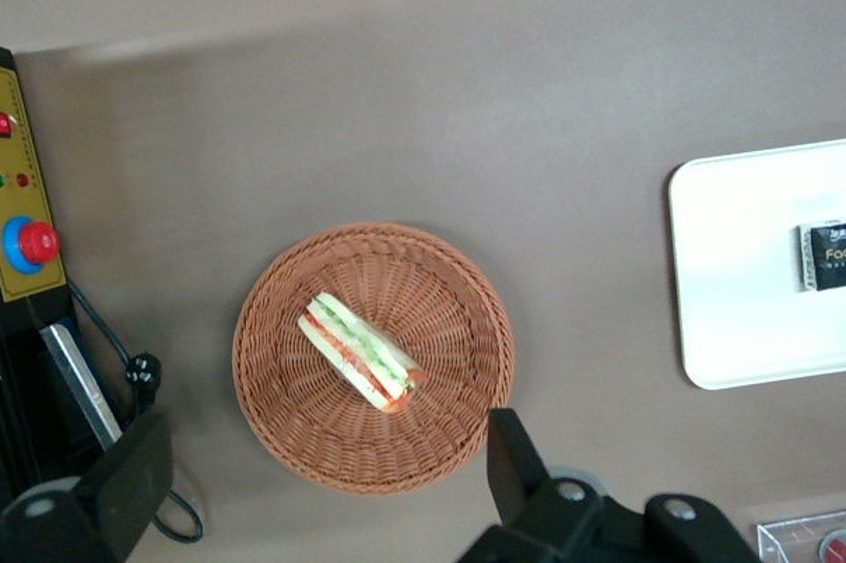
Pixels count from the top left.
Forward distance along the tool axis, fingertips to the sandwich? around 0.347 metres
